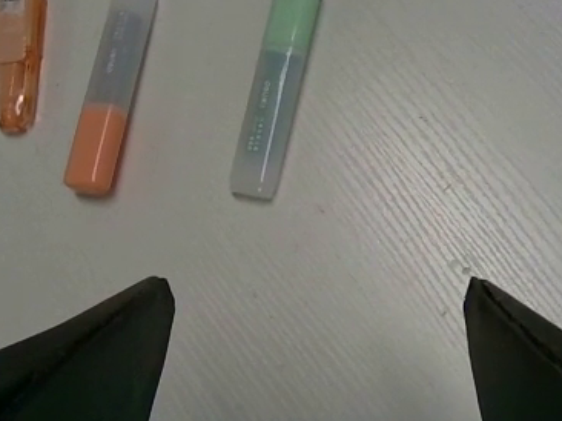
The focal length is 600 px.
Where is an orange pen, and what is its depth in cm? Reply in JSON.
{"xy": [102, 126], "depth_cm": 30.4}
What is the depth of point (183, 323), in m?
0.296
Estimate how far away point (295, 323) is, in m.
0.289
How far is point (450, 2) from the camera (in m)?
0.314
